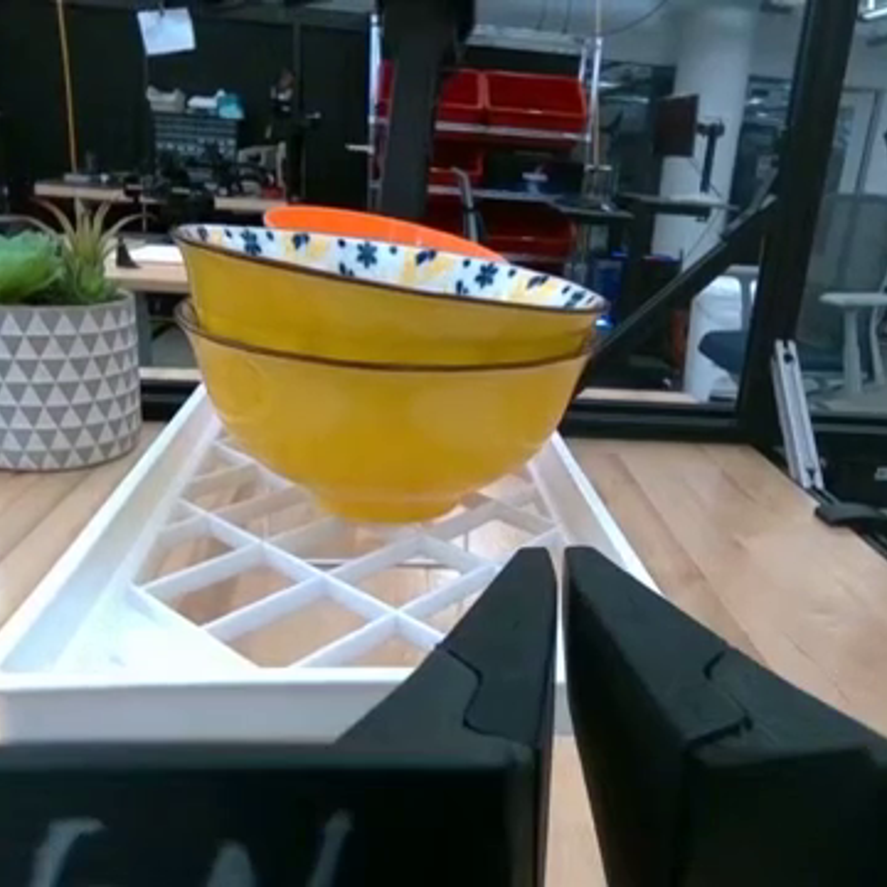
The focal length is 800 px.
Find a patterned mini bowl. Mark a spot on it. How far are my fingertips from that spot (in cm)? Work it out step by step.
Where the fingertips would meet: at (563, 590), depth ≈ 11.0 cm
Patterned mini bowl: at (331, 296), depth ≈ 17.7 cm
Forward = object depth - fingertip depth = 17.7 - 11.0 = 6.7 cm
Right of the fingertips ≈ -4.5 cm
Down from the fingertips ≈ -5.3 cm
Straight-line distance = √(forward² + right² + down²) = √(6.7² + (-4.5)² + (-5.3)²) = 9.7 cm
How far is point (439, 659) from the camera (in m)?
0.073
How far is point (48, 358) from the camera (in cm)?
58.0
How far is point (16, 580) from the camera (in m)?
0.460
